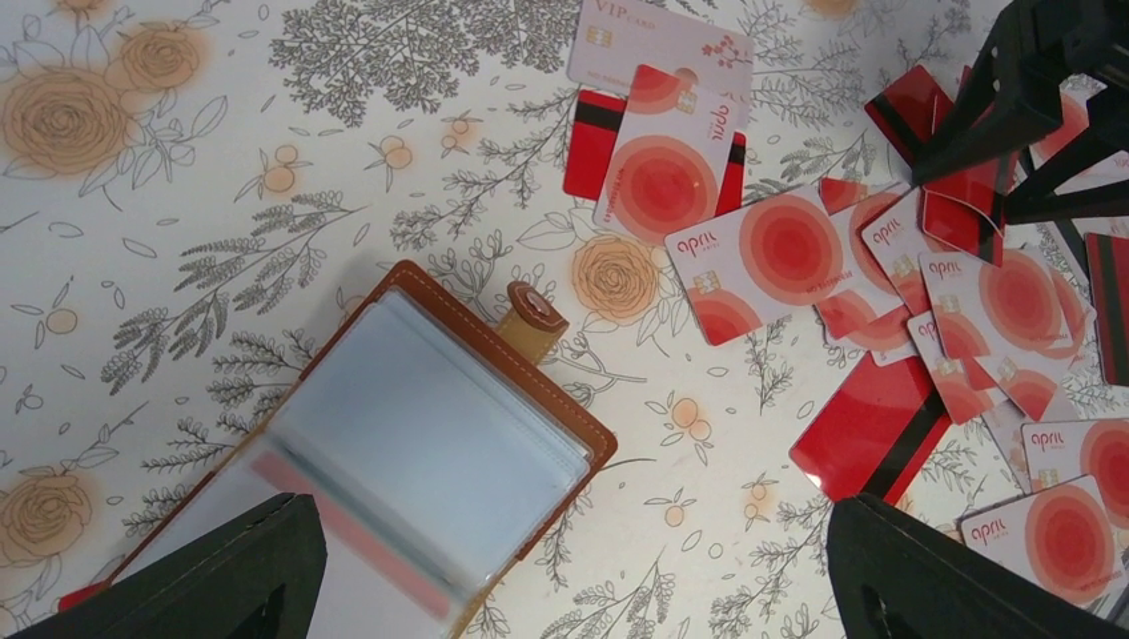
The real width of the red card at x=864, y=446 is roughly 0.054 m.
The red-dot card at x=665, y=179 has a width of 0.053 m.
In camera coordinates, the red-dot card at x=665, y=179 has a depth of 0.265 m.
The red card at x=864, y=446 lies at roughly 0.261 m from the camera.
